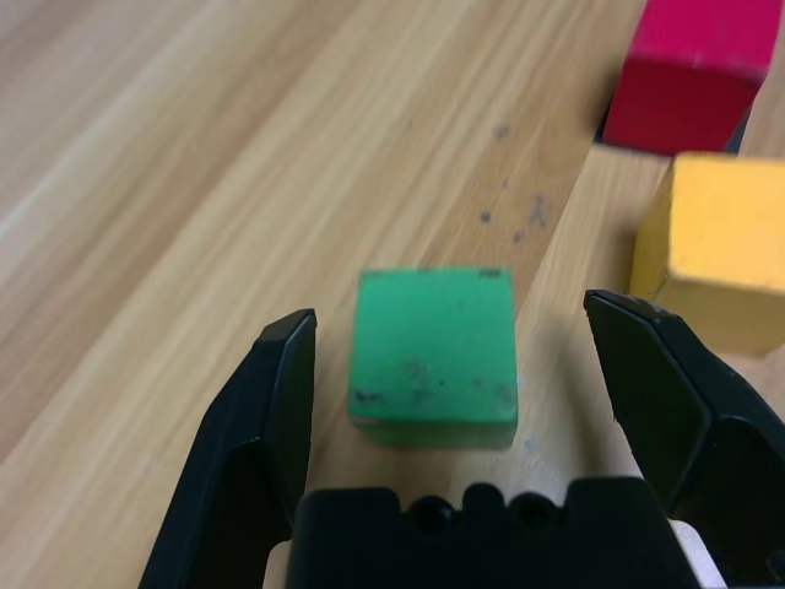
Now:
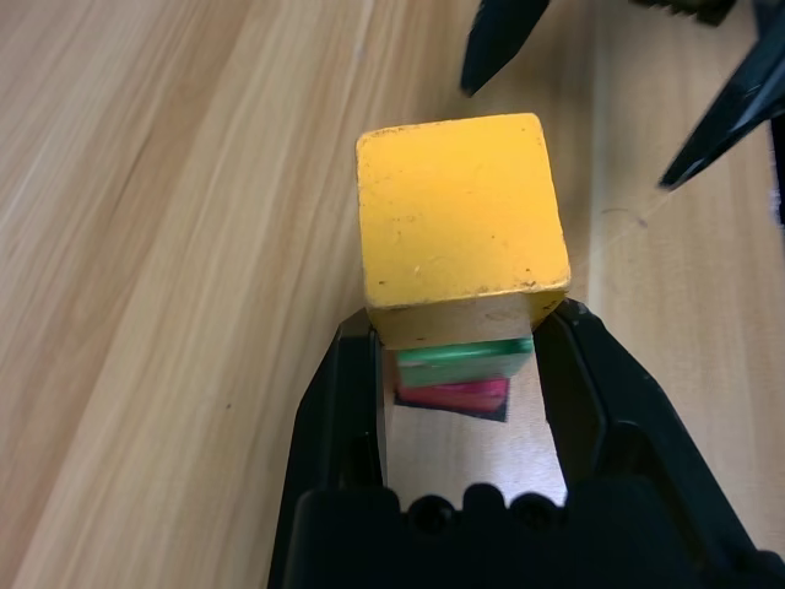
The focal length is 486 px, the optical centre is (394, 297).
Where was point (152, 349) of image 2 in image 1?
[363, 89]
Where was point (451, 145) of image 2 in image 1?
moved
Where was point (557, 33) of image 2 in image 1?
out of view
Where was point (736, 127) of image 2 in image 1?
out of view
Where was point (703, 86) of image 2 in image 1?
out of view
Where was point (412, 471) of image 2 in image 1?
[624, 222]
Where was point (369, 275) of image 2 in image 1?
moved
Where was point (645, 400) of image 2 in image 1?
on the gripper
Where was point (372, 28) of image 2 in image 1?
out of view
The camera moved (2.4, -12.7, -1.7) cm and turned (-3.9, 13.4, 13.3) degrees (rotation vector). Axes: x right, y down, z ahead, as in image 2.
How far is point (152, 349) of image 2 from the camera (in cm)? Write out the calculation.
Match in image 1: (363, 89)
Lens distortion: small
Without the rotation = (363, 89) rotated by (3.9, -13.4, -13.3) degrees = (186, 63)
Parallax in y = 63 - 349 = -286 px
Pixels from centre = 63 - 297 = -234 px
Depth = (focal length × move down - pixels from centre × move ahead) / parallax = (486 × (-12.7) - (-234) × (-1.7)) / (-286) = (-6172.2 - 397.8) / (-286) = -6570 / (-286) = 23.0 cm
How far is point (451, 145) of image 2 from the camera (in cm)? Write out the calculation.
Match in image 1: it moved, so can't triangulate
Depth ≈ 10.6 cm
